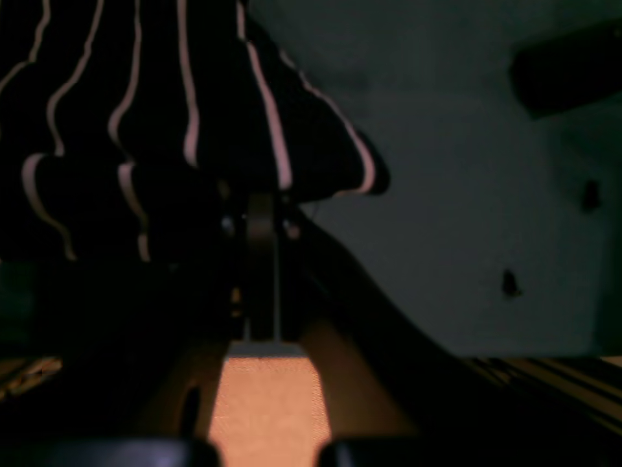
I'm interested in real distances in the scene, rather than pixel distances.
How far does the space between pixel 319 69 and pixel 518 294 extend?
0.194m

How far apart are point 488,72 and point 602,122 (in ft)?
0.300

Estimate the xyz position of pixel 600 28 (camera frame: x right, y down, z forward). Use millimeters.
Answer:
(189, -135, 253)

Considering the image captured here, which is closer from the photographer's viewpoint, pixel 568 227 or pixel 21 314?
pixel 21 314

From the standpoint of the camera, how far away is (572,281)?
0.856 feet

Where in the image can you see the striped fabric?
(50, 129)

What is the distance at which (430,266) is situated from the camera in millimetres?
235

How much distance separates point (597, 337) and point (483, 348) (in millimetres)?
89

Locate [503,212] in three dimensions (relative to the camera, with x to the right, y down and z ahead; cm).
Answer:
(12.4, -1.4, 24.6)

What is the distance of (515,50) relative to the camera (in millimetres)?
244

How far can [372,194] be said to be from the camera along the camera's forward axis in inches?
8.78

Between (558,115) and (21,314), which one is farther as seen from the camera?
(558,115)

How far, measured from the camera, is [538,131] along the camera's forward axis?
9.85 inches

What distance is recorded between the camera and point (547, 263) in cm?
25.6

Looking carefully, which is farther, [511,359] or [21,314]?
[511,359]

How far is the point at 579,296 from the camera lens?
263 millimetres

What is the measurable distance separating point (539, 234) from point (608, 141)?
8.2 cm

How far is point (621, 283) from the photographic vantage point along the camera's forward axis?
271 mm
